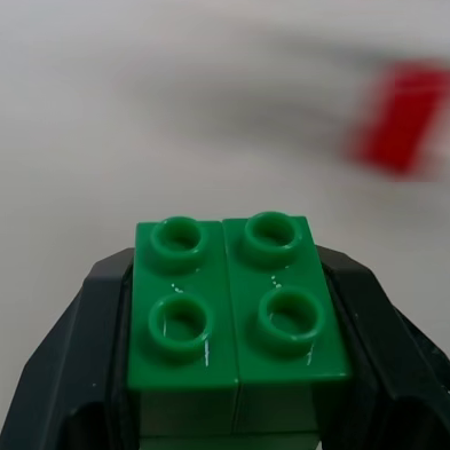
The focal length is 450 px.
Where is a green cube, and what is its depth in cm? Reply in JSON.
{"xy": [183, 375], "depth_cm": 6.3}
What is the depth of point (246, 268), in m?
0.075
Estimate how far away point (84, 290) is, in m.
0.074
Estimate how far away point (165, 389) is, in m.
0.062
